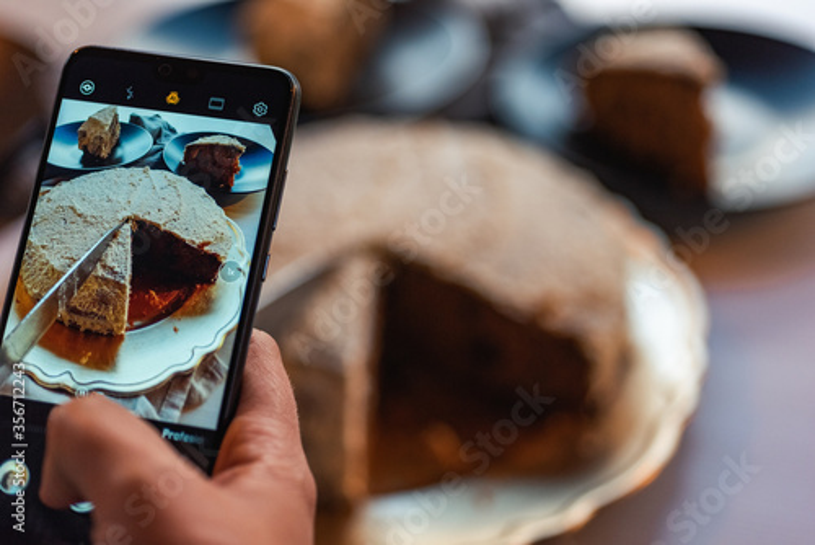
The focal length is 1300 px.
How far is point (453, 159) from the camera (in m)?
0.718
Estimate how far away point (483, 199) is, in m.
0.686
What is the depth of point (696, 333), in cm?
62.1
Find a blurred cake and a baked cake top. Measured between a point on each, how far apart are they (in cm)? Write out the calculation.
Blurred cake: pixel (449, 305), depth: about 69.9 cm
Baked cake top: pixel (463, 217), depth: about 67.6 cm
Difference across the image: about 4.7 cm
Depth difference = 69.9 - 67.6 = 2.3 cm
Straight-line distance = sqrt(difference across the image^2 + depth difference^2) = sqrt(4.7^2 + 2.3^2) = 5.2 cm
